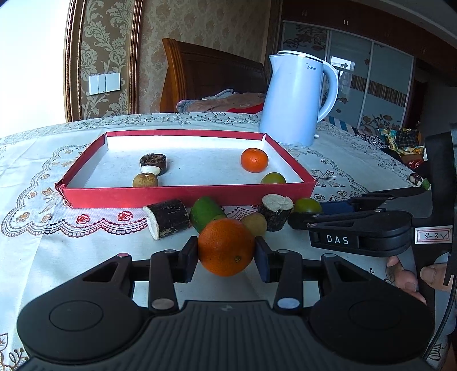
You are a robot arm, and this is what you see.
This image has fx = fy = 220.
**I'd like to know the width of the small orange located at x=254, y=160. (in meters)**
About 0.043 meters across.

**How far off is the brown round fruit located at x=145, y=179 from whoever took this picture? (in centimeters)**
Depth: 23.7 centimeters.

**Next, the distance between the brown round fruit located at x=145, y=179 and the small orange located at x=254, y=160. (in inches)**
roughly 6.5 inches

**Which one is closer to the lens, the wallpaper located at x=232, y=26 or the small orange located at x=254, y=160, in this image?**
It's the small orange.

